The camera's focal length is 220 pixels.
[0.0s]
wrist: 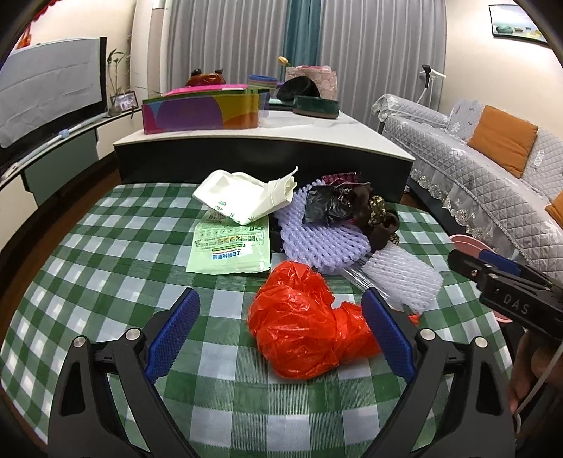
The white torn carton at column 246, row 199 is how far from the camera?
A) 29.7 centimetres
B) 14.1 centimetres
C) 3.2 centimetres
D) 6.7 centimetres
A) 29.7 centimetres
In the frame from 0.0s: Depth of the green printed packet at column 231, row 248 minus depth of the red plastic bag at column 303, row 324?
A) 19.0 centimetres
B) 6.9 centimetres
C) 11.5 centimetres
C) 11.5 centimetres
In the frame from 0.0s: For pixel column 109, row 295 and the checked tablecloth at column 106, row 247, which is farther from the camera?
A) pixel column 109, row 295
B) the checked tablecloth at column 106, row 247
B) the checked tablecloth at column 106, row 247
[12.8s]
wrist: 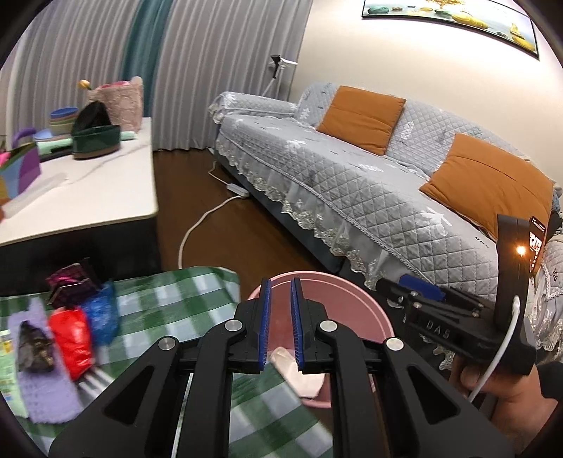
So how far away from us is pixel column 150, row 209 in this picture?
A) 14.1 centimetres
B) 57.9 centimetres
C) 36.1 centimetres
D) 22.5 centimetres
D) 22.5 centimetres
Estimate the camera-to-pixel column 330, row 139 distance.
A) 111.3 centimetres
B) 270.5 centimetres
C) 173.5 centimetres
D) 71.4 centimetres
A) 111.3 centimetres
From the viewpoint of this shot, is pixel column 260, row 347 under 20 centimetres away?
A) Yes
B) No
A) Yes
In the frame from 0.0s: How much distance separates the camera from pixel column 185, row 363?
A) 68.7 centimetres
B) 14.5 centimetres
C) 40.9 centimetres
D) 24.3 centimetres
B) 14.5 centimetres
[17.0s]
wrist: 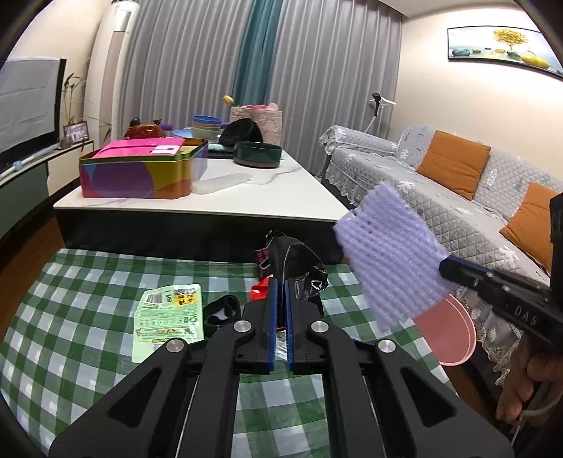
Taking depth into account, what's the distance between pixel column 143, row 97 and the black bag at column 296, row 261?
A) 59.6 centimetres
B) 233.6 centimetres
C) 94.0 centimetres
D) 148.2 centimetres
B) 233.6 centimetres
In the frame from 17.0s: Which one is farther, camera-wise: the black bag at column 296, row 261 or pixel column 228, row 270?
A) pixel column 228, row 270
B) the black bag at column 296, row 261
A) pixel column 228, row 270
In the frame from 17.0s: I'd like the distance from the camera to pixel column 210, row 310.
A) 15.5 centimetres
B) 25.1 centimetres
B) 25.1 centimetres
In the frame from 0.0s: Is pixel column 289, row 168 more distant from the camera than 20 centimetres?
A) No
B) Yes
B) Yes
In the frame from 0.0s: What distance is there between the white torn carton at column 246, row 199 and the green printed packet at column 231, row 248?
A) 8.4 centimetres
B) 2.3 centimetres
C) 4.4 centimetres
A) 8.4 centimetres
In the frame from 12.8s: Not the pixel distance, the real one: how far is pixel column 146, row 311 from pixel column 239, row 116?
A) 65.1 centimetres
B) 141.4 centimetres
B) 141.4 centimetres
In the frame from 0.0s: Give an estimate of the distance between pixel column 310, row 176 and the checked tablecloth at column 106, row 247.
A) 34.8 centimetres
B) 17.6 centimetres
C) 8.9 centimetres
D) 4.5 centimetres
A) 34.8 centimetres
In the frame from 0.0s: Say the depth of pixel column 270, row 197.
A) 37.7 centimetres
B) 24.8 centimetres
B) 24.8 centimetres
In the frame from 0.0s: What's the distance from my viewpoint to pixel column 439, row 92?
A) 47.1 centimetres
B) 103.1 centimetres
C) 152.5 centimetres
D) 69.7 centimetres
C) 152.5 centimetres
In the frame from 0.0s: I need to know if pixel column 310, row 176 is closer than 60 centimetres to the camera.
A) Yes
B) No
A) Yes
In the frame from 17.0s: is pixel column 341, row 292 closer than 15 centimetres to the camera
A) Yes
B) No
B) No
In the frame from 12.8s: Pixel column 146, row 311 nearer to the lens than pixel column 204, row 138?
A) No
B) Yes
B) Yes
